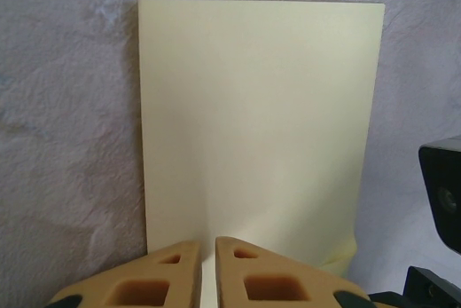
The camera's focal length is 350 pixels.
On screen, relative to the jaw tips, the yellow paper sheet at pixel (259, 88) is higher.
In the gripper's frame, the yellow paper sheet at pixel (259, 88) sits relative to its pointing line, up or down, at 4.1 cm up.
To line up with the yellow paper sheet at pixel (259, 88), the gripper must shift right.
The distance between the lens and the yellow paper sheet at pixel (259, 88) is 9.2 cm.
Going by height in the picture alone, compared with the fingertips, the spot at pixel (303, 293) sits lower.
